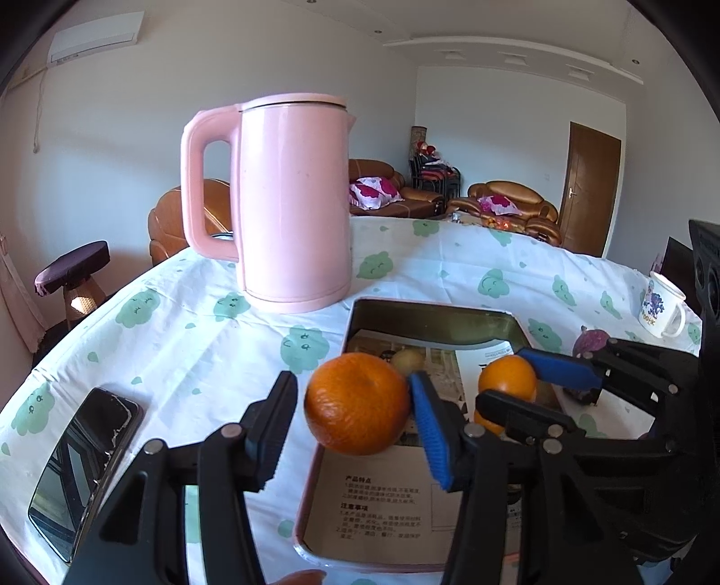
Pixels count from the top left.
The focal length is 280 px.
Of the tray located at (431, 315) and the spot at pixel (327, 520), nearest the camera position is the spot at pixel (327, 520).
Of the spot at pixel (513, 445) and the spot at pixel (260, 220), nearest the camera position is the spot at pixel (513, 445).
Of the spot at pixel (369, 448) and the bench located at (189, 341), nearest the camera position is the spot at pixel (369, 448).
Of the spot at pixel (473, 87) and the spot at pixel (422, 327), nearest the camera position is the spot at pixel (422, 327).
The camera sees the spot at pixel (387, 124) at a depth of 339.9 centimeters.
